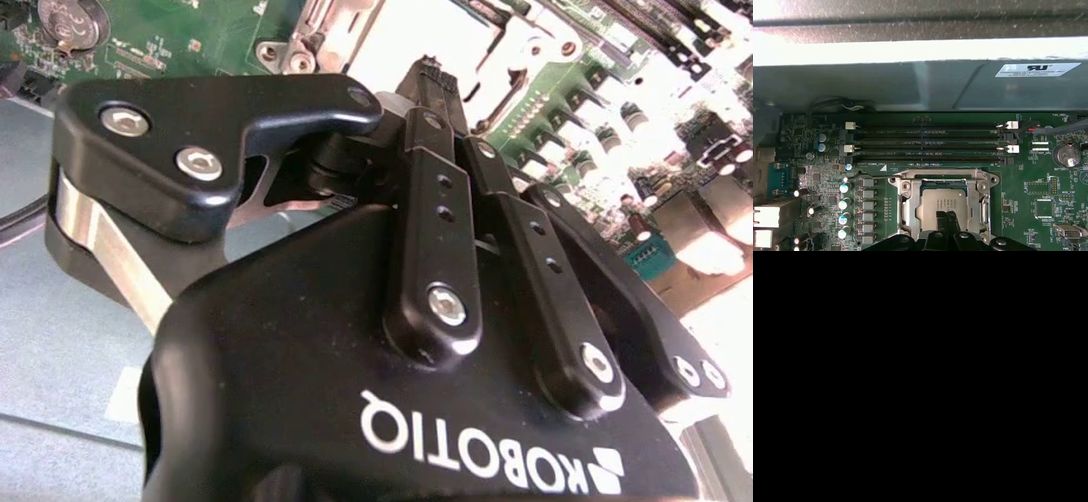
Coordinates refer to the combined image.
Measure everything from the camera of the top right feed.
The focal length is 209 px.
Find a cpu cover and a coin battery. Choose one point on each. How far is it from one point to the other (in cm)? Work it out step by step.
Cpu cover: pixel (907, 210), depth ≈ 18.6 cm
Coin battery: pixel (1069, 156), depth ≈ 18.5 cm
Difference in the image plane ≈ 15.4 cm
Depth difference = 18.6 − 18.5 = 0.1 cm
Straight-line distance = √(difference in the image plane² + depth difference²) = √(15.4² + 0.1²) = 15.4 cm
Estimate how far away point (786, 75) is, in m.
0.11
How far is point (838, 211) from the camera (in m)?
0.20
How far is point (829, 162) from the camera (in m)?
0.20
